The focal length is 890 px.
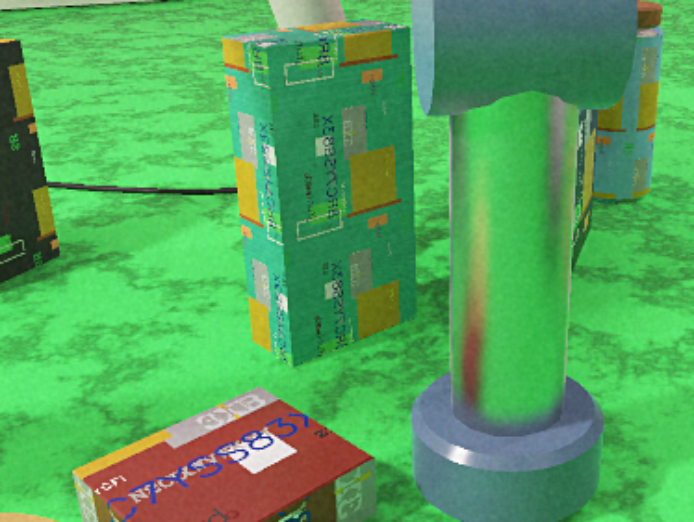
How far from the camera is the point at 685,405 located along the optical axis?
16.54 inches

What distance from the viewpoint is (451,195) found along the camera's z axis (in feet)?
1.09

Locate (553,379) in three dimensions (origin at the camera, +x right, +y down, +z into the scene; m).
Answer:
(0.082, 0.047, 0.344)

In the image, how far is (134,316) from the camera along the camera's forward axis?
548 millimetres

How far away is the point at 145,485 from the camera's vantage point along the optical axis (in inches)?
13.70

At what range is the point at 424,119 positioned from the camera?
3.140 feet

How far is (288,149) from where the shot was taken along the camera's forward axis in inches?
17.23

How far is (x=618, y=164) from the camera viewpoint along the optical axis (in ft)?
2.20

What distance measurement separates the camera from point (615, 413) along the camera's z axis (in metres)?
0.42

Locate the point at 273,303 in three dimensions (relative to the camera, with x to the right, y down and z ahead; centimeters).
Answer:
(-3.7, 2.2, 47.7)

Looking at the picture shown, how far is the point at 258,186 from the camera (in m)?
0.46
